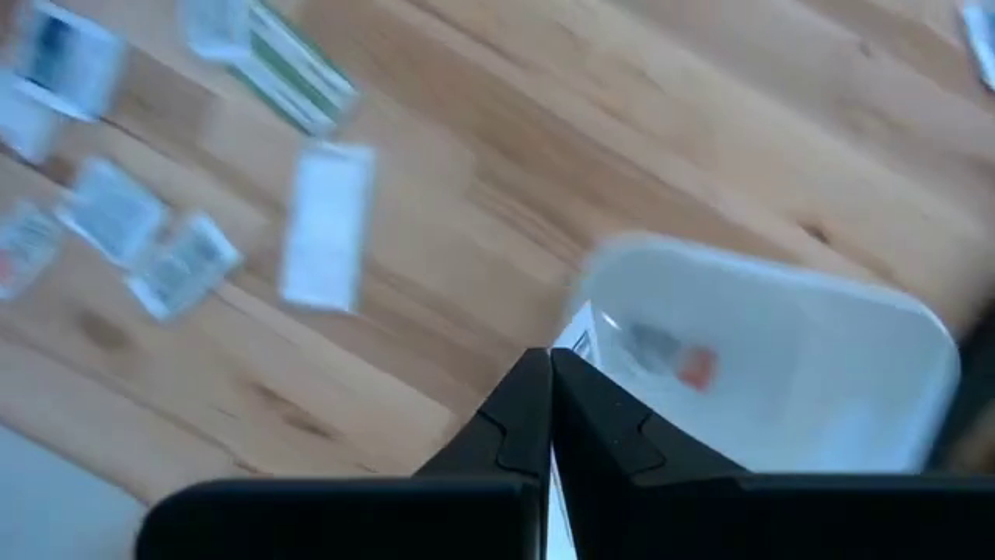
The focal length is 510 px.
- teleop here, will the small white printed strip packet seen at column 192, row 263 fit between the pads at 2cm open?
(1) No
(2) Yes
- 1
